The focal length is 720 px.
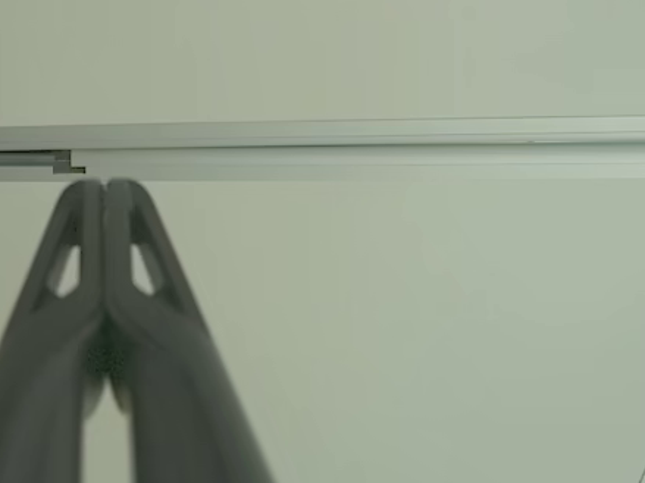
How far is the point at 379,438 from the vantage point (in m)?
1.026

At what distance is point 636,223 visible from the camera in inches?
36.13

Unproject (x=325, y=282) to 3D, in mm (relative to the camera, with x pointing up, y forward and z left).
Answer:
(-44, 871, -1)

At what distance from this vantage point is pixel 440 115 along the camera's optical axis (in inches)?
30.74

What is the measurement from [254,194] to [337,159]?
0.304ft

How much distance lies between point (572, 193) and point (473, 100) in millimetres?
172

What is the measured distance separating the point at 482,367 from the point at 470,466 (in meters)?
0.175

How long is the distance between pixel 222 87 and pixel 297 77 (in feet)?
0.243

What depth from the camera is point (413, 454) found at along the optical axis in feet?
3.462

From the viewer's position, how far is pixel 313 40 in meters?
0.702

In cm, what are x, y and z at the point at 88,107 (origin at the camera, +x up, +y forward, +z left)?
(13.2, 68.3, 22.6)

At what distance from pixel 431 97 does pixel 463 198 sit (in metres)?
0.133

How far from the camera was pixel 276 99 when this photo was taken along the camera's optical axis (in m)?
0.728

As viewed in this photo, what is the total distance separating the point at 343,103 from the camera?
74.7 cm

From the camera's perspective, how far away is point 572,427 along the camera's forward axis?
1.085 meters

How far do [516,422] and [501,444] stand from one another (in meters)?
0.040

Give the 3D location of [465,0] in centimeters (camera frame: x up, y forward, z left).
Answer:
(22.9, 71.7, -13.2)

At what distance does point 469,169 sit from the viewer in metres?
0.827
